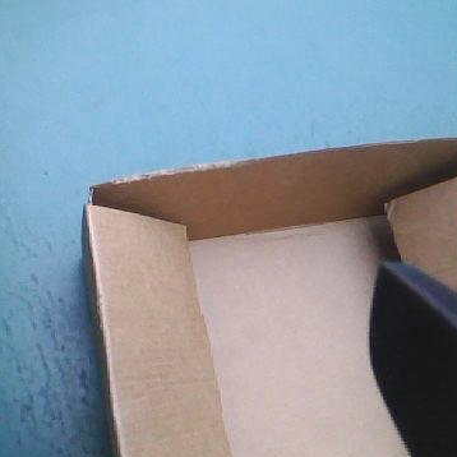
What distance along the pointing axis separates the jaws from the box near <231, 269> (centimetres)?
29.7 centimetres

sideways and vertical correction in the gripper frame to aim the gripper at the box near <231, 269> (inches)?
2.7 inches right, 6.7 inches down

